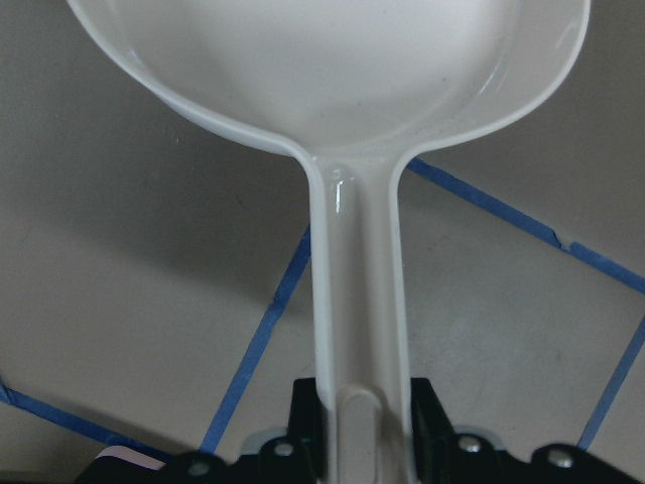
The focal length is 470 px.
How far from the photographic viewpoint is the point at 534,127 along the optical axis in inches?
11.97

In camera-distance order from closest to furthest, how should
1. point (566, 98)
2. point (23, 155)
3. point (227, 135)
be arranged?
point (227, 135), point (23, 155), point (566, 98)

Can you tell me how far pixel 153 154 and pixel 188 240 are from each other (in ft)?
0.182

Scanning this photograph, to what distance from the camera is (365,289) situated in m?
0.151

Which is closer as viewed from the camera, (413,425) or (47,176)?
(413,425)

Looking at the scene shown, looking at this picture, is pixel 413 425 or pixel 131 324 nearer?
pixel 413 425

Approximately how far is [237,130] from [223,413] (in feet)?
0.672

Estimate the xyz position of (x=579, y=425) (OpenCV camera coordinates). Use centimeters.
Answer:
(17.8, 12.6, 32.5)

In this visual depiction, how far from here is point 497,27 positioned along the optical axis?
8.81 inches

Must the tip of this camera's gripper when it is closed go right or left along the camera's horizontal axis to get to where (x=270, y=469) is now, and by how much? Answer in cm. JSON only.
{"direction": "left", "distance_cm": 2.5}

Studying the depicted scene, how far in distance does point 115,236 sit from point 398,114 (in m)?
0.182

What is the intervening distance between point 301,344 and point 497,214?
153mm

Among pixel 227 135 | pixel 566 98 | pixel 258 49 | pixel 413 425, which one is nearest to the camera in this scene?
pixel 413 425

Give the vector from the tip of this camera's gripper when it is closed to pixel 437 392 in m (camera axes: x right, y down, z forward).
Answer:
(0.063, 0.042, 0.152)

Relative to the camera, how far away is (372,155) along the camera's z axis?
0.158 metres

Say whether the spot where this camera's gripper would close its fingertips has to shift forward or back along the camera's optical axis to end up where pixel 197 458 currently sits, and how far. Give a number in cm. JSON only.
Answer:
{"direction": "back", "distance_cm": 5.5}

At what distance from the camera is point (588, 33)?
0.302m

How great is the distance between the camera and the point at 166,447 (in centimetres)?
29.6

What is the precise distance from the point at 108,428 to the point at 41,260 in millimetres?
111

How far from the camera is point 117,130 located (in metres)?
0.278

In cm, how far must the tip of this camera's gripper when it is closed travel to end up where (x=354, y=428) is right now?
3.5

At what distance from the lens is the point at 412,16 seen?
22.1cm

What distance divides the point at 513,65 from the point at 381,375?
15.4 centimetres

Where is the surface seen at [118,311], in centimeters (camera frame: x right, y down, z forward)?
(-12.7, 4.1, 28.6)

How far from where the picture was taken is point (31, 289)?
28.0 cm

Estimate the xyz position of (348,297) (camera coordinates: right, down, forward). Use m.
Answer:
(0.007, 0.017, 0.149)

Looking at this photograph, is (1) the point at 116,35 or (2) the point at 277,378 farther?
(2) the point at 277,378
